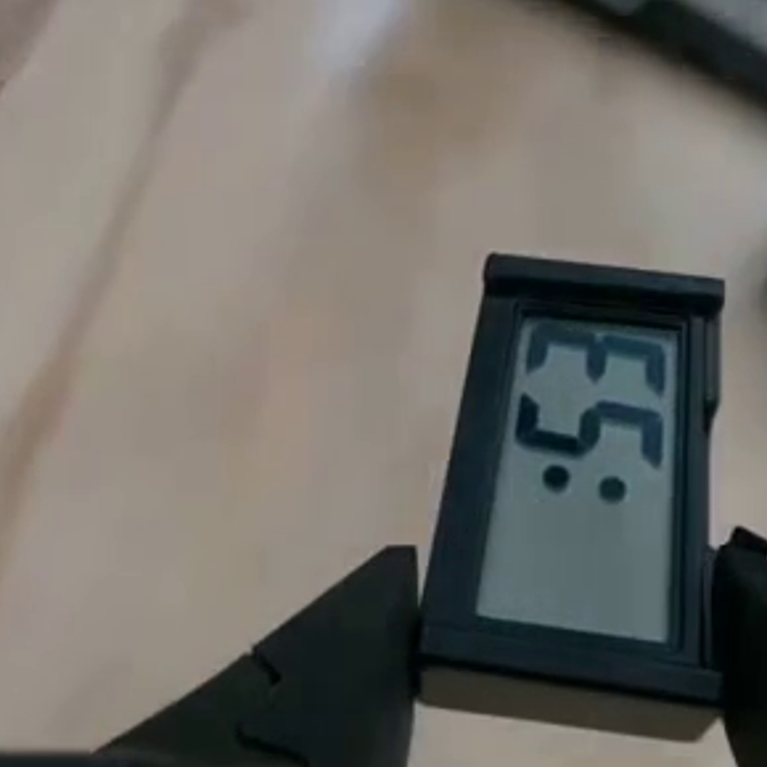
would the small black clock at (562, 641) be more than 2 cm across yep
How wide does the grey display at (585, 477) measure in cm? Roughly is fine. 2
